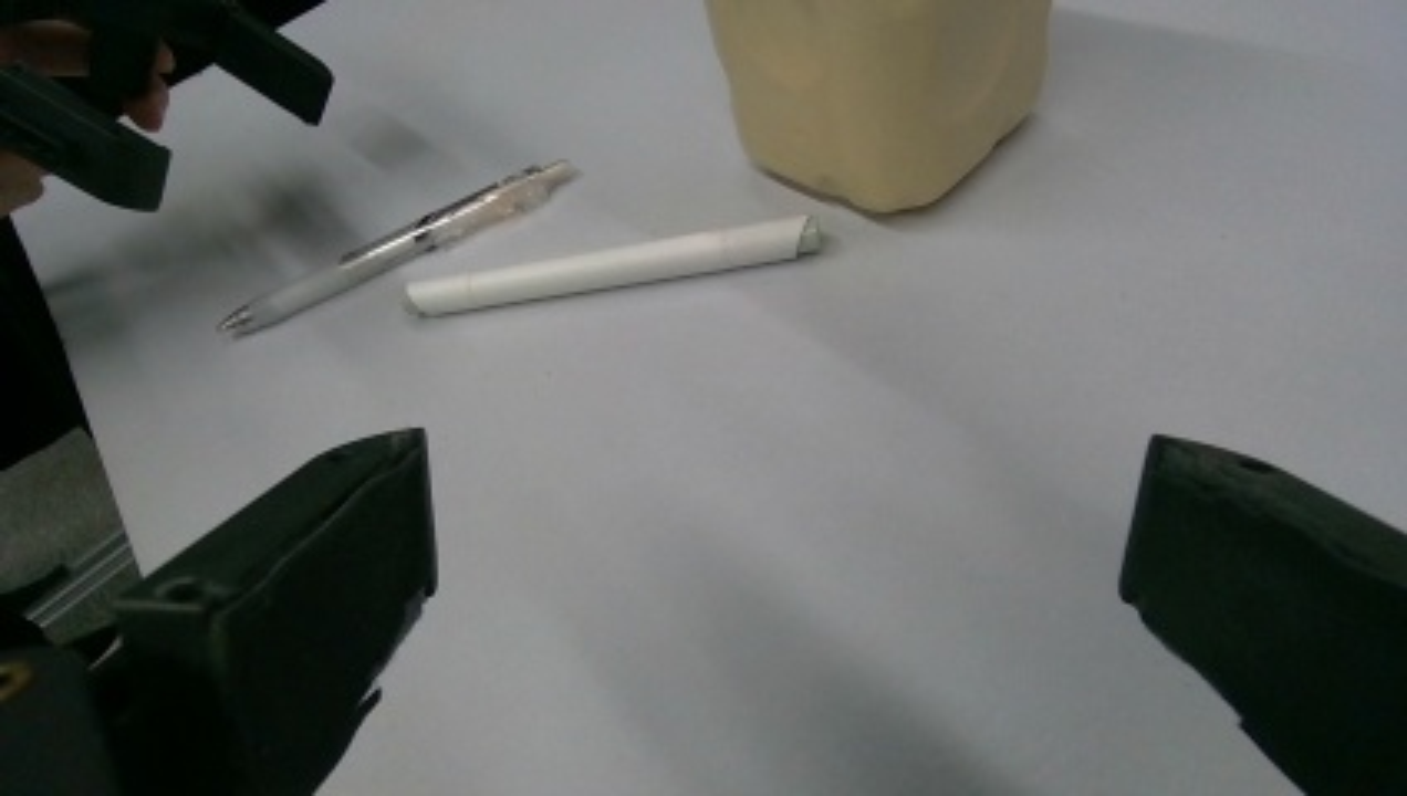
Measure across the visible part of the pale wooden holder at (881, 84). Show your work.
Physical span ≈ 9.4 cm
Edge pixels: (735, 107), (1033, 107)
Span in the image = 1033 − 735 = 298 px
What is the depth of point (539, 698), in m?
0.164
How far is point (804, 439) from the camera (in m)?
0.187
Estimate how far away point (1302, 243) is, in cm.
18.3
